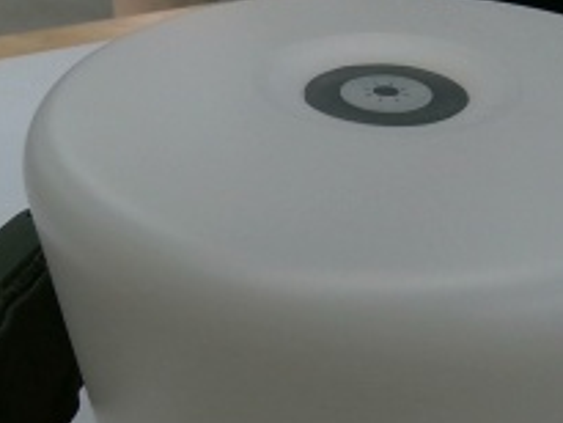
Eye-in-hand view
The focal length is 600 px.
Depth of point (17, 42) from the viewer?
I'd estimate 45.1 centimetres.
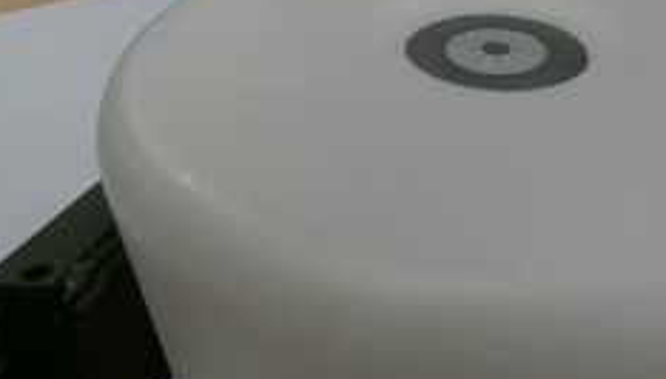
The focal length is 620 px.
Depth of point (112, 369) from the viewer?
I'd estimate 7.8 centimetres.
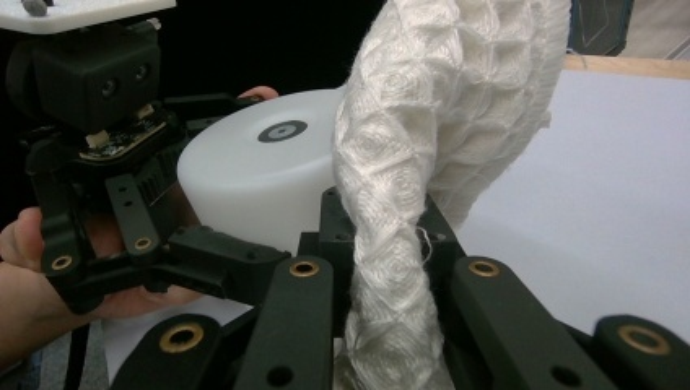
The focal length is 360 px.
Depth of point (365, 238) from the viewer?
I'd estimate 7.3 centimetres.
